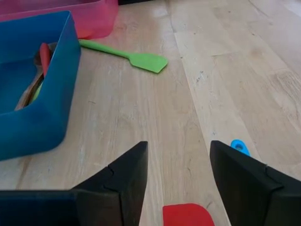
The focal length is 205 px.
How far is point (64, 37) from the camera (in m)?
0.28
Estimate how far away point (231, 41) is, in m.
0.34
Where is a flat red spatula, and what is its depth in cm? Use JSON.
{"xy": [187, 215], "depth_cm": 15.9}
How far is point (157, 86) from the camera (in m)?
0.28
